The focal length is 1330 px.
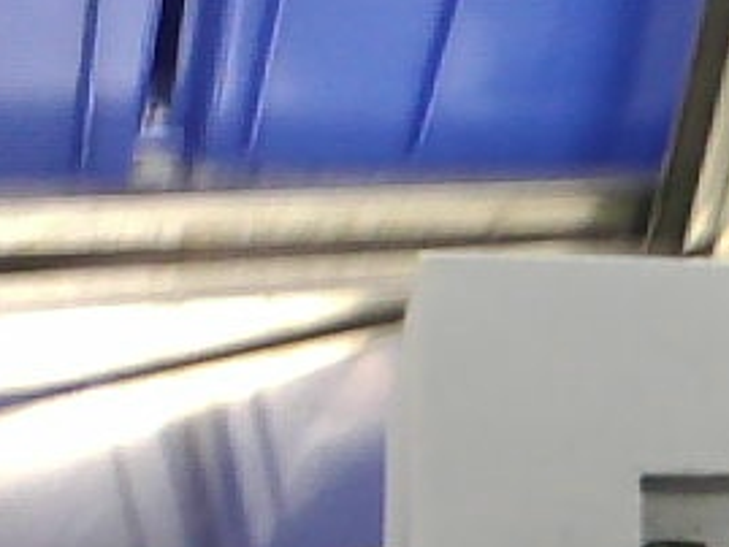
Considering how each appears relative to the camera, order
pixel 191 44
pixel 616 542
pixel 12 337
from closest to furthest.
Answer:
1. pixel 616 542
2. pixel 12 337
3. pixel 191 44

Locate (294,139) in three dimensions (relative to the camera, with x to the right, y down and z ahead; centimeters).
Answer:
(-3.7, -7.2, 72.9)

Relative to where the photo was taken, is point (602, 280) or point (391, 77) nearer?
point (602, 280)

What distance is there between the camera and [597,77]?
783 millimetres

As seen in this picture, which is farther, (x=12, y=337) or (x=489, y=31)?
(x=489, y=31)

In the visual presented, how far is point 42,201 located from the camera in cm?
65.4

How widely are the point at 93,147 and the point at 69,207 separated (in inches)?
1.76

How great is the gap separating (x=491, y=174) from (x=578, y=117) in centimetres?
6.3

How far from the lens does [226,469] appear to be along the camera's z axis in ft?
1.99

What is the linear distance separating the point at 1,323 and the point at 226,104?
0.17m

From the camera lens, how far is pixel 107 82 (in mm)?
671

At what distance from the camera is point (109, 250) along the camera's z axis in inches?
26.10

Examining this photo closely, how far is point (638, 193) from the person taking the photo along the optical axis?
2.597ft

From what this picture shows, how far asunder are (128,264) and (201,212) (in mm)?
44

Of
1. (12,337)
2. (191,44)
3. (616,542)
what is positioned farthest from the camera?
(191,44)

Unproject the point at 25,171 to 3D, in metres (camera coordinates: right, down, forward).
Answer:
(-0.162, -0.049, 0.679)

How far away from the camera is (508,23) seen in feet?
2.43

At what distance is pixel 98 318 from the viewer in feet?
2.10

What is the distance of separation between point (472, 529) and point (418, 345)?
1.6 cm

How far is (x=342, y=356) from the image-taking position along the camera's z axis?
684 mm

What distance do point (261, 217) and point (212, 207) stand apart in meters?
0.02

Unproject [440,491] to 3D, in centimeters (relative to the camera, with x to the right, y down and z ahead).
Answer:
(0.6, 1.8, 11.2)

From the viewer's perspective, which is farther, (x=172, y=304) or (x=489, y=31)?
(x=489, y=31)
